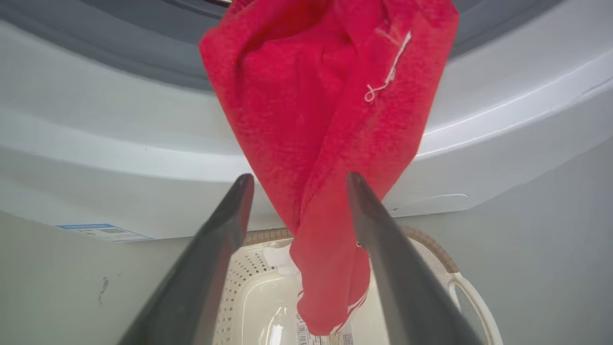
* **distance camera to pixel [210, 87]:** 0.154 m
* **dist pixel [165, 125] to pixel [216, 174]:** 0.058 m
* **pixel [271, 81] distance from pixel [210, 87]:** 0.043 m
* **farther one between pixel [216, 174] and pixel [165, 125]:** pixel [216, 174]
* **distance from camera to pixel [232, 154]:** 0.215 m
